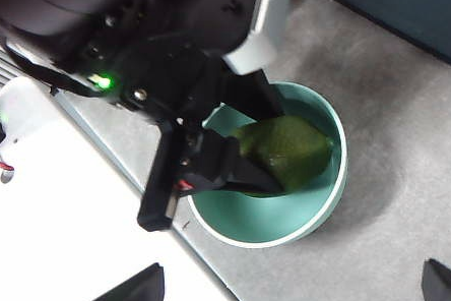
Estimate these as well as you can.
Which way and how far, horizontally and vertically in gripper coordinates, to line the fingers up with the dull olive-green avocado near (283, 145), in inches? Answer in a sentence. Aligning the claw with the dull olive-green avocado near (283, 145) in gripper coordinates takes 0.3 inches left and 0.9 inches down.
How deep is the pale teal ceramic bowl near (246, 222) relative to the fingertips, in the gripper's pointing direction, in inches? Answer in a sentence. The gripper's remaining advance to be level with the pale teal ceramic bowl near (246, 222) is 7.8 inches.
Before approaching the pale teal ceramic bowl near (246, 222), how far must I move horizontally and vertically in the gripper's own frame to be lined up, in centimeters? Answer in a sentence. Aligning the claw with the pale teal ceramic bowl near (246, 222) in the end effector's frame takes 3.6 centimeters left and 9.1 centimeters down.
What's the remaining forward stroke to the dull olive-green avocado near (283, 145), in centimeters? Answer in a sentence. The forward offset of the dull olive-green avocado near (283, 145) from the gripper's fingertips along the approach axis is 17.5 centimeters.
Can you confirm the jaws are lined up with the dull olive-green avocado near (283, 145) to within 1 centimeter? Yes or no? No.
